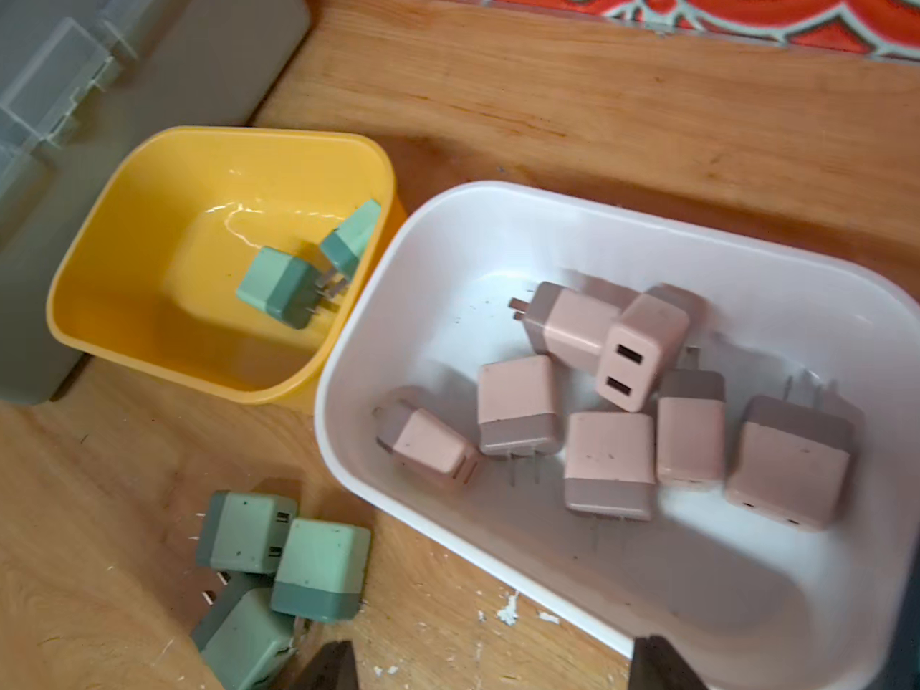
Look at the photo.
To slide the white tray at (772,602) toward the centre of the photo, which side of it should I push, right or left?
right
Which way should I slide the crop box to centre the yellow box at (208,193), left or right?
left
